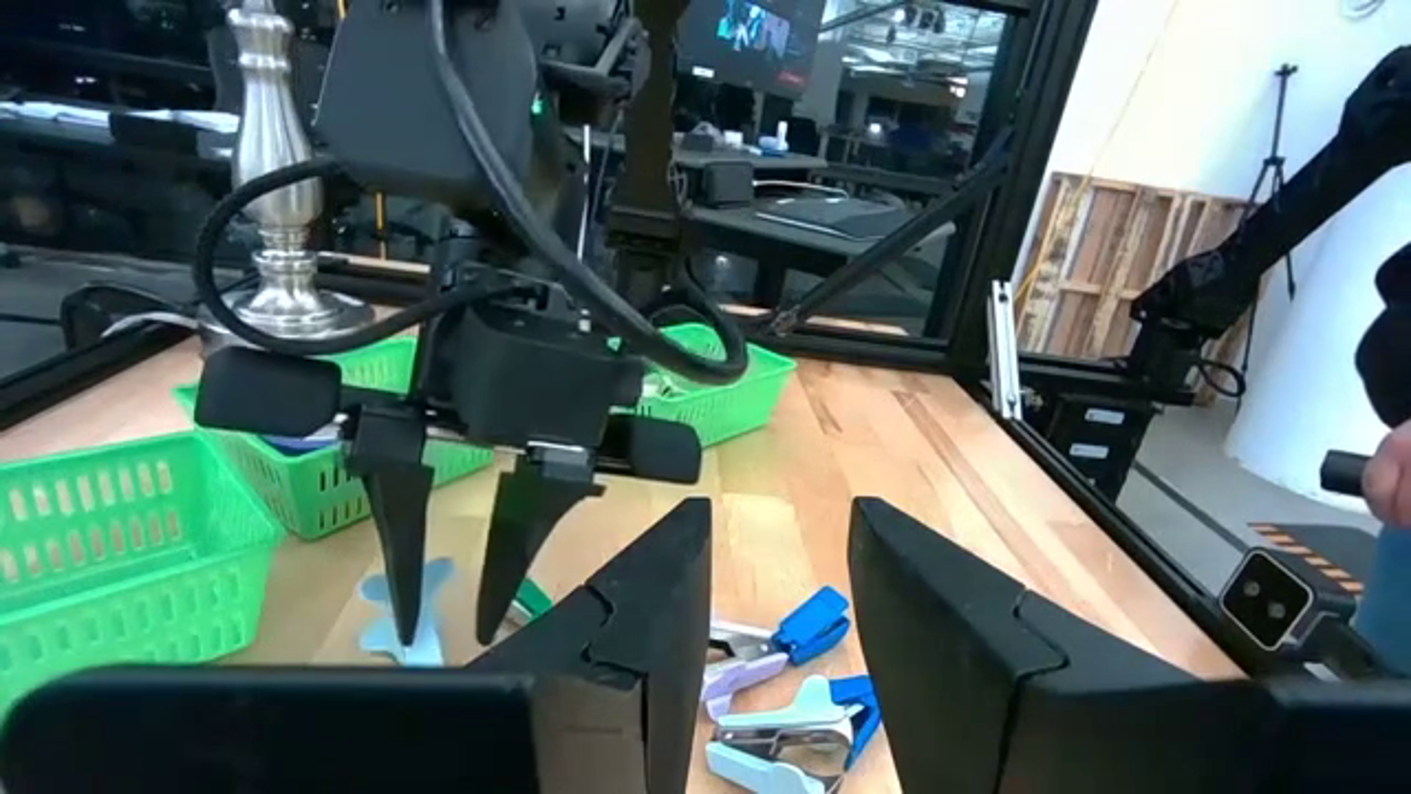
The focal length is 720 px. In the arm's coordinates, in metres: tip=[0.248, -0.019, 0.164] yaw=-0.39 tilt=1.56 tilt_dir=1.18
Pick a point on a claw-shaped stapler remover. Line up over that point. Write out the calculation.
Claw-shaped stapler remover: pixel (761, 651)
Spot straight below the gripper: below the picture
Offset right in the picture ~ 0.040 m
Offset up in the picture ~ 0.173 m
Picture right, in the arm's axes = (cos(yaw), sin(yaw)) = (cos(-0.39), sin(-0.39)) = (0.925, -0.380)
Picture up, in the arm's axes = (-sin(yaw), cos(yaw)) = (0.380, 0.925)
Move = offset right * picture right + offset up * picture up = 0.040 * (0.925, -0.380) + 0.173 * (0.380, 0.925) = (0.103, 0.145) m
Goal = tip + move = (0.248, -0.019) + (0.103, 0.145) = (0.351, 0.126) m
Distance to move = sqrt(0.103**2 + 0.145**2) = 0.178 m
Already lined up (within 0.02 m)? 0.178 >= 0.02, so no
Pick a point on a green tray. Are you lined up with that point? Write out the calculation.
Green tray: pixel (139, 537)
Spot straight below the gripper: below the picture
Offset right in the picture ~ -0.258 m
Offset up in the picture ~ 0.194 m
Picture right, in the arm's axes = (cos(yaw), sin(yaw)) = (cos(-0.39), sin(-0.39)) = (0.925, -0.380)
Picture up, in the arm's axes = (-sin(yaw), cos(yaw)) = (0.380, 0.925)
Move = offset right * picture right + offset up * picture up = -0.258 * (0.925, -0.380) + 0.194 * (0.380, 0.925) = (-0.165, 0.277) m
Goal = tip + move = (0.248, -0.019) + (-0.165, 0.277) = (0.083, 0.258) m
Distance to move = sqrt((-0.165)**2 + 0.277**2) = 0.322 m
Lined up (within 0.02 m)? 0.322 >= 0.02, so no
